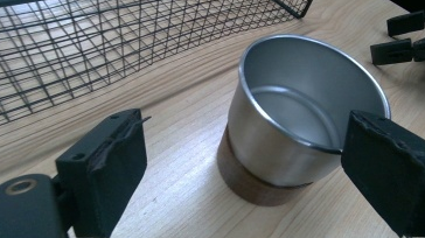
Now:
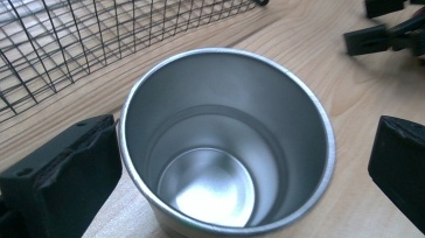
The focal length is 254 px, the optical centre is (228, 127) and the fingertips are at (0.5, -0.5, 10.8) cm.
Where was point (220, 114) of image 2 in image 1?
[280, 94]
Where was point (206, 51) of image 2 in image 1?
[284, 37]
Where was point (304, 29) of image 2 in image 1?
[335, 40]
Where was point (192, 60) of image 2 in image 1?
[274, 42]
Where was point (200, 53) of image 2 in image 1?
[280, 37]
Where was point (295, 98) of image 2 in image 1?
[354, 78]
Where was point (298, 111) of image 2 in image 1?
[354, 89]
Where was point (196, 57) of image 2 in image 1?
[278, 41]
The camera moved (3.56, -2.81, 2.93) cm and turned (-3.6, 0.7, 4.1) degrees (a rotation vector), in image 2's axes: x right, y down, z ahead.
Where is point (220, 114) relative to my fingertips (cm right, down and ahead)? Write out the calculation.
Match in image 1: (280, 94)
Lens distortion: small
Without the rotation = (280, 94) rotated by (3.6, -0.7, -4.1) degrees = (274, 74)
Parallax in x = 274 - 220 = 54 px
Pixels from centre = 274 - 228 = 46 px
Depth = (focal length * move right - pixels from centre * move ahead) / parallax = (254 * 3.56 - 46 * 2.93) / 54 = (904.24 - 134.78) / 54 = 769.46 / 54 = 14.2 cm
Right of the camera = (x - centre x) * depth / focal length = (220 - 228) * 14.2 / 254 = -0.4 cm
Down from the camera = (y - centre y) * depth / focal length = (114 - 127) * 14.2 / 254 = -0.7 cm
Offset = (right, down, depth) - fingertips = (-0.4, -0.7, 14.2) - (0.5, -0.5, 10.8) = (-0.9, -0.2, 3.4) cm
Between the fingers? no
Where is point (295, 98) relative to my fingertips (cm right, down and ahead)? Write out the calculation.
Match in image 1: (354, 78)
Lens distortion: small
Without the rotation = (354, 78) rotated by (3.6, -0.7, -4.1) degrees = (348, 53)
Parallax in x = 348 - 295 = 53 px
Pixels from centre = 348 - 228 = 120 px
Depth = (focal length * move right - pixels from centre * move ahead) / parallax = (254 * 3.56 - 120 * 2.93) / 53 = (904.24 - 351.6) / 53 = 552.64 / 53 = 10.4 cm
Right of the camera = (x - centre x) * depth / focal length = (295 - 228) * 10.4 / 254 = 2.7 cm
Down from the camera = (y - centre y) * depth / focal length = (98 - 127) * 10.4 / 254 = -1.2 cm
Offset = (right, down, depth) - fingertips = (2.7, -1.2, 10.4) - (0.5, -0.5, 10.8) = (2.2, -0.7, -0.4) cm
Between the fingers? maybe
